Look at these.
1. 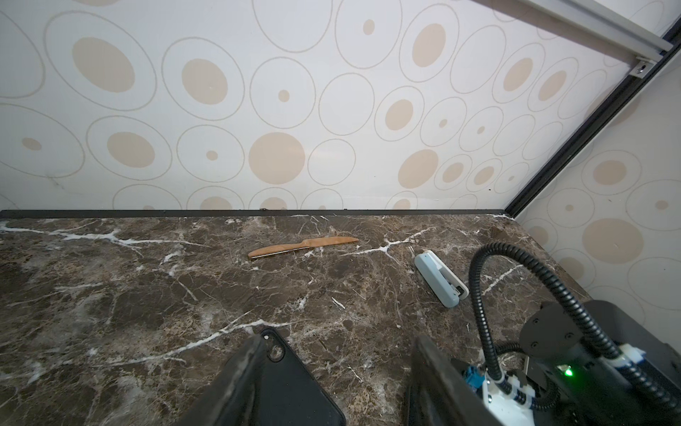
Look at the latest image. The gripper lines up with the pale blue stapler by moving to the right.
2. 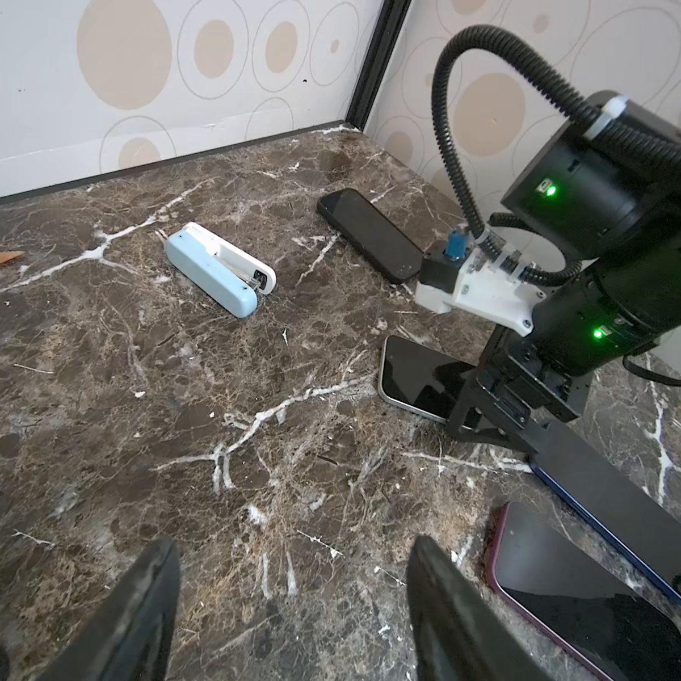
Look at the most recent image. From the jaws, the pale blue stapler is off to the left as seen in the photo.
